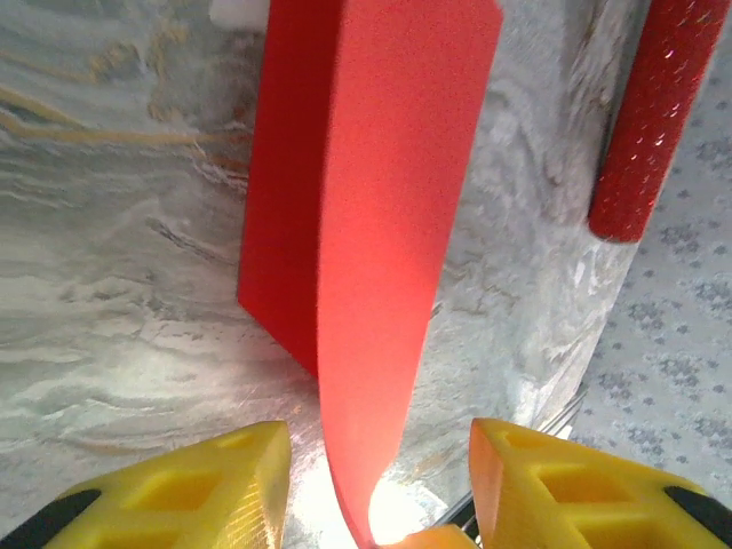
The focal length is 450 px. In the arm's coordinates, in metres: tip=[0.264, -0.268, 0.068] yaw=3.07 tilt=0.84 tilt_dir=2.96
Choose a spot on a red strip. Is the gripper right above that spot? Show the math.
Red strip: pixel (682, 29)
Going straight down, the gripper lands at: (226, 331)
Error right in the image ≈ 0.282 m
Error up in the image ≈ 0.068 m
Image right, in the arm's axes = (cos(yaw), sin(yaw)) = (cos(3.07), sin(3.07)) = (-0.997, 0.072)
Image up, in the arm's axes = (-sin(yaw), cos(yaw)) = (-0.072, -0.997)
Move = error right × image right + error up × image up = 0.282 × (-0.997, 0.072) + 0.068 × (-0.072, -0.997) = (-0.286, -0.047) m
New position = tip + move = (0.264, -0.268) + (-0.286, -0.047) = (-0.022, -0.315) m
Distance to move = √((-0.286)² + (-0.047)²) = 0.290 m
Lined up (within 0.02 m)? 0.290 ≥ 0.02, so no
